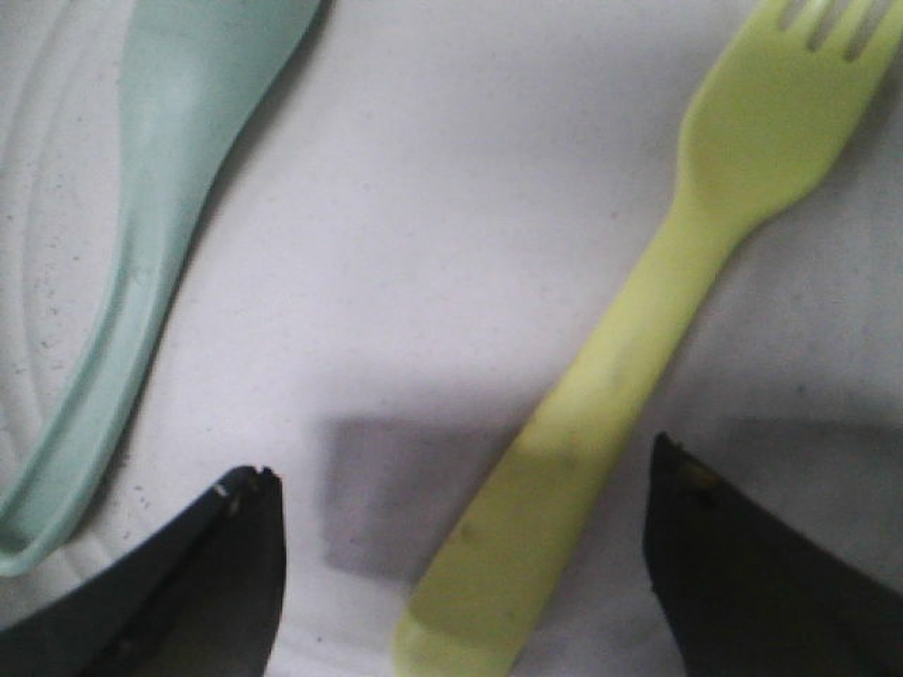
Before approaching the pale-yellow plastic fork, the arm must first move 2.1 inches right and 2.4 inches up.
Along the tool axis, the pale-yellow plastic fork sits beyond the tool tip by 1.1 inches.
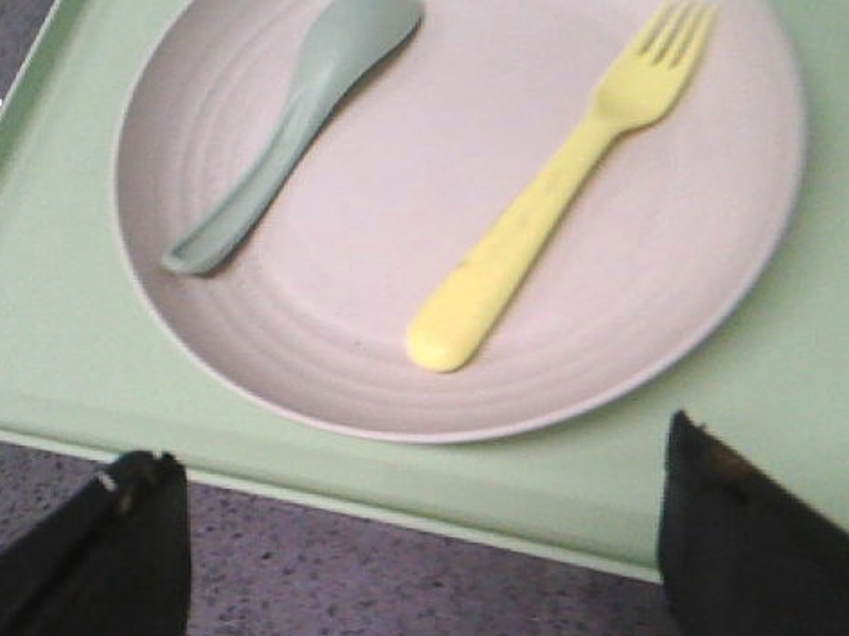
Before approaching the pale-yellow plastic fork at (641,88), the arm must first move 3.1 inches right and 0.8 inches up.
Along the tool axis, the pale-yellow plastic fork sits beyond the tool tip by 8.3 inches.
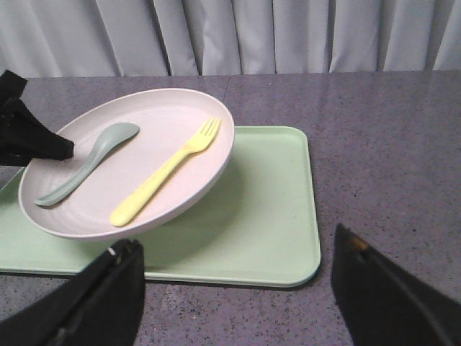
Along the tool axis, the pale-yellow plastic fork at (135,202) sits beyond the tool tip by 8.4 inches.
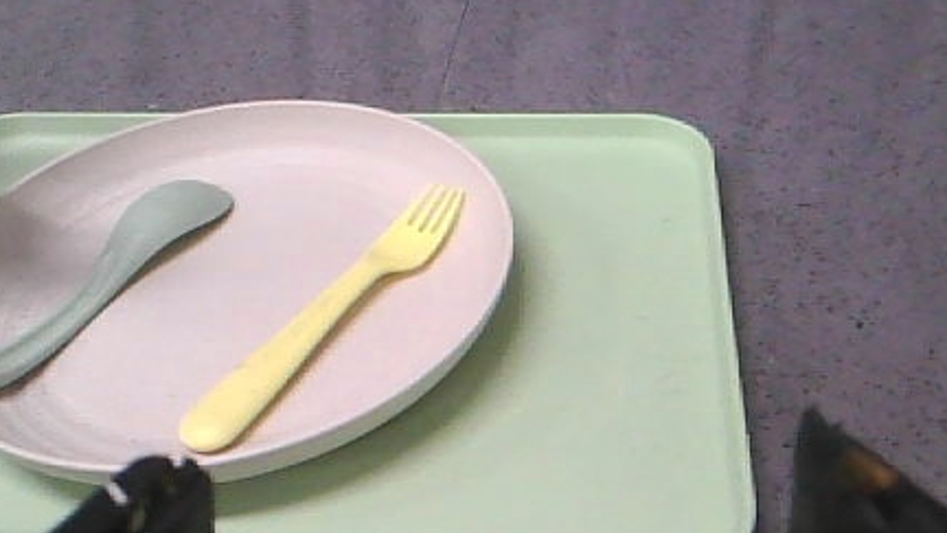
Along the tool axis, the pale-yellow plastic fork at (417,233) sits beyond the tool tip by 12.8 inches.
